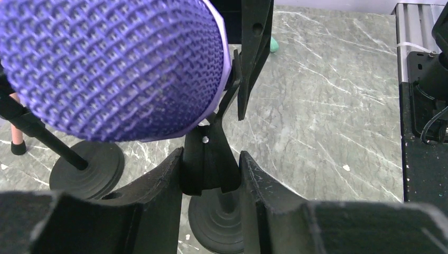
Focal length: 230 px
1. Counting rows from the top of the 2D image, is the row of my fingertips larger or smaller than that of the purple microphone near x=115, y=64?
larger
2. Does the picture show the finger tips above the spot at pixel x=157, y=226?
yes
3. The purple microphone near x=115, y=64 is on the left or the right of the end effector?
left
